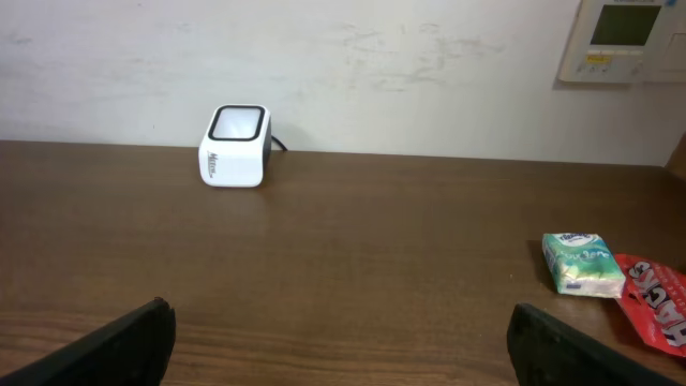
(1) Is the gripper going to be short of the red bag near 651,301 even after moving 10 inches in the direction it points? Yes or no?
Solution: no
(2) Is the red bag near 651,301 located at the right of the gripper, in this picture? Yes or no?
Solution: yes
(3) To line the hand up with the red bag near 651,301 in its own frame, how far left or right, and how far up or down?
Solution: 10.5 inches to the right, then 5.4 inches down
